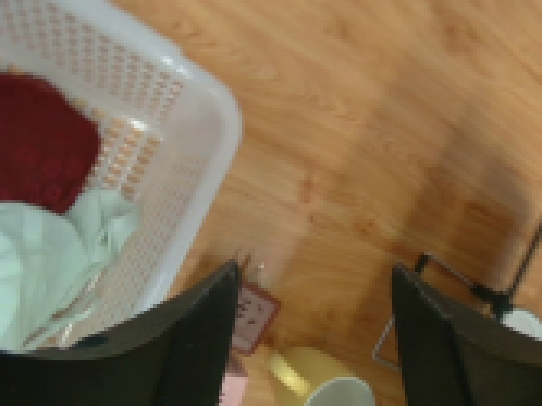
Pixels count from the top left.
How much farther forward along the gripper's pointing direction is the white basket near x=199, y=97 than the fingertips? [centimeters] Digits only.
15.7
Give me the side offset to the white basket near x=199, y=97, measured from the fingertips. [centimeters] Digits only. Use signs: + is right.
-8.4
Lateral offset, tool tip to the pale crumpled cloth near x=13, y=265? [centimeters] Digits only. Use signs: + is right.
-21.6
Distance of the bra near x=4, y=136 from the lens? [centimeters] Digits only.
27.7
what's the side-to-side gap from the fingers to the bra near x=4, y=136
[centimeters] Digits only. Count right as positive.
-22.9
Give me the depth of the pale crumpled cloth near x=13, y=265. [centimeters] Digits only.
27.0
